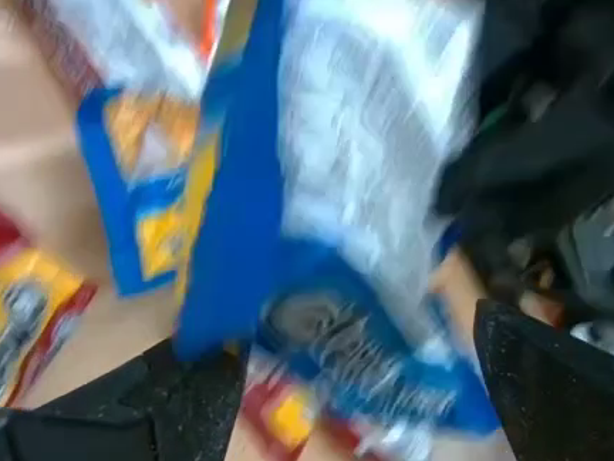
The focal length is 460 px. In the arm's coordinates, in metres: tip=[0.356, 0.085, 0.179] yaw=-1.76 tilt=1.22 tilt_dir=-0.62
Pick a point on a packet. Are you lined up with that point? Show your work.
Packet: at (329, 218)
Where the gripper would land if it went straight down: (35, 444)
Offset right in the image ≈ -0.029 m, after correcting for the viewing angle (in raw pixels, the point is right of the landing spot)
Offset up in the image ≈ 0.004 m
Image right, in the arm's axes = (cos(yaw), sin(yaw)) = (cos(-1.76), sin(-1.76)) = (-0.188, -0.982)
Image up, in the arm's axes = (-sin(yaw), cos(yaw)) = (0.982, -0.188)
Move = offset right × image right + offset up × image up = -0.029 × (-0.188, -0.982) + 0.004 × (0.982, -0.188) = (0.009, 0.028) m
New position = tip + move = (0.356, 0.085) + (0.009, 0.028) = (0.365, 0.113) m
Length of the move = √(0.009² + 0.028²) = 0.029 m
Lined up (within 0.02 m)? 0.029 ≥ 0.02, so no
